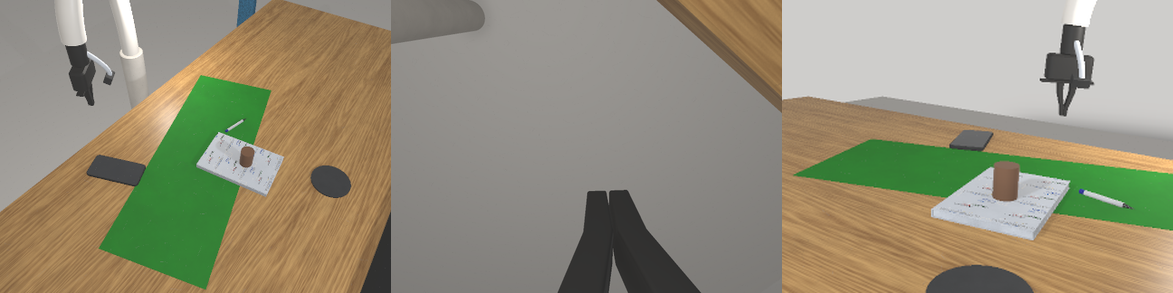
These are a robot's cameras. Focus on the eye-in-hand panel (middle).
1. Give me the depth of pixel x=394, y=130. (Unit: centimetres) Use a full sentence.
Pixel x=394, y=130 has a depth from the camera of 101.0 centimetres.
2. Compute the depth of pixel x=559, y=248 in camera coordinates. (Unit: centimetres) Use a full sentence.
From where the picture was taken, pixel x=559, y=248 is about 134.1 centimetres away.
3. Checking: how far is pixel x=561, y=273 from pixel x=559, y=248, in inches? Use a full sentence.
Measured in 3D, the distance from pixel x=561, y=273 to pixel x=559, y=248 is 7.6 inches.
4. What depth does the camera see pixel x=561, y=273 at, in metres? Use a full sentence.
Relative to the camera, pixel x=561, y=273 sits at a depth of 1.428 metres.
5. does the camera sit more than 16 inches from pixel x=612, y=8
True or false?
True
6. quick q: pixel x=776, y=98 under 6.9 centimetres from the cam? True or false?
False
